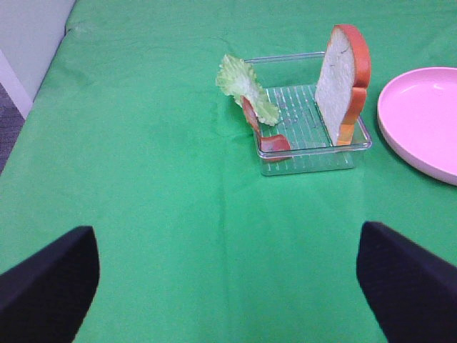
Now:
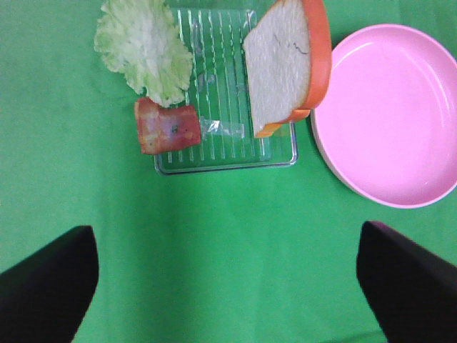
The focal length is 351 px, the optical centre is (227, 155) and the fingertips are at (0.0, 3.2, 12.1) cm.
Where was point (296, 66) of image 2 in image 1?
[345, 62]
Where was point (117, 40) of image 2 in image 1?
[228, 82]
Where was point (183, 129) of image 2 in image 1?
[277, 147]
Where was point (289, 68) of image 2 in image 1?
[342, 69]
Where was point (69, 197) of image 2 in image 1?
[197, 194]
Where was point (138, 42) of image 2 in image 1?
[241, 85]
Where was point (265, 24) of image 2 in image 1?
[324, 67]
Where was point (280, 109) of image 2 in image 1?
[344, 101]
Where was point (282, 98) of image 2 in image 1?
[343, 92]
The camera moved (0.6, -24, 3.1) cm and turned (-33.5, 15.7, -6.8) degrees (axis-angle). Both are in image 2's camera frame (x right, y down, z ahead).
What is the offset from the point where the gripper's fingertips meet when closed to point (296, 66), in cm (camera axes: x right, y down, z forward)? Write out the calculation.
In image 1: (345, 62)
Lens distortion: small
Corrected for the turn = (345, 62) rotated by (33.5, -15.7, 6.8) degrees = (297, -201)
Disparity in y = -201 - 66 = -267 px
Pixels from centre = -201 - 155 = -356 px
Depth = (focal length * move down - pixels from centre * move ahead) / disparity = (351 * (-24) - (-356) * 3.1) / (-267) = (-8424 - (-1103.6)) / (-267) = -7320.4 / (-267) = 27.4 cm
Right of the camera = (x - centre x) * depth / focal length = (296 - 227) * 27.4 / 351 = 5.4 cm
Down from the camera = (y - centre y) * depth / focal length = (66 - 155) * 27.4 / 351 = -6.9 cm
Offset = (right, down, depth) - fingertips = (5.4, -6.9, 27.4) - (0.0, 3.2, 12.1) = (5.4, -10.1, 15.3) cm
Would the fingertips close on that exact spot? no
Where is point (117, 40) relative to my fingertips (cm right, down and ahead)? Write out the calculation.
In image 1: (228, 82)
Lens distortion: small
Corrected for the turn = (228, 82) rotated by (33.5, -15.7, 6.8) degrees = (136, -217)
Disparity in y = -217 - 40 = -257 px
Pixels from centre = -217 - 155 = -372 px
Depth = (focal length * move down - pixels from centre * move ahead) / disparity = (351 * (-24) - (-372) * 3.1) / (-257) = (-8424 - (-1153.2)) / (-257) = -7270.8 / (-257) = 28.3 cm
Right of the camera: about -8.7 cm
Down from the camera: about -9.2 cm
Offset = (right, down, depth) - fingertips = (-8.7, -9.2, 28.3) - (0.0, 3.2, 12.1) = (-8.7, -12.4, 16.2) cm
Would the fingertips close on that exact spot? no
